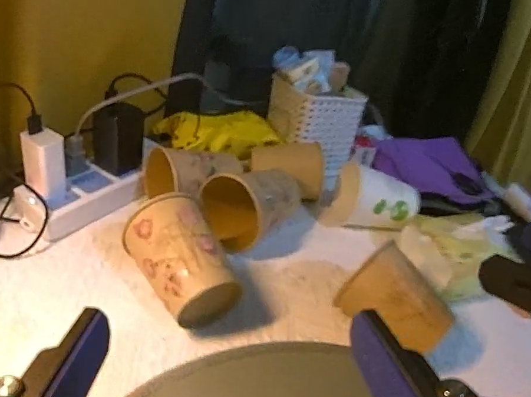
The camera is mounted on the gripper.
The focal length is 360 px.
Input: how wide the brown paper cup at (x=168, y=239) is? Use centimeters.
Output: The brown paper cup at (x=168, y=239) is roughly 5.6 cm across.
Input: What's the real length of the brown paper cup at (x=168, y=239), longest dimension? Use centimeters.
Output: The longest visible dimension of the brown paper cup at (x=168, y=239) is 9.8 cm.
